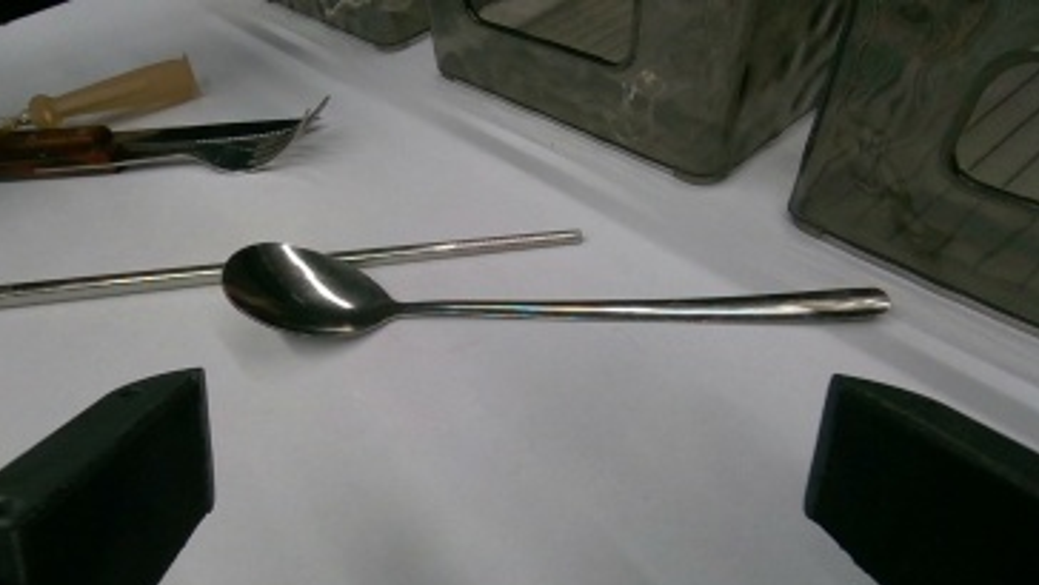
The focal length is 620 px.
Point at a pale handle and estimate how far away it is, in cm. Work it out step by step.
Location: (158, 87)
Endpoints: (29, 117), (193, 76)
Apparent size = √((193 - 29)² + (117 - 76)²) = 169 px
Actual size ≈ 8.2 cm
Distance from the camera = focal length × actual size / apparent size = 620 × 8.2 / 169 = 30.1 cm
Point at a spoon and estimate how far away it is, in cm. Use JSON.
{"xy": [295, 289], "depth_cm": 18.3}
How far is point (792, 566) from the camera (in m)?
0.123
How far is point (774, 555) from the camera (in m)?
0.125
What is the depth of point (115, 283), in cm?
21.9
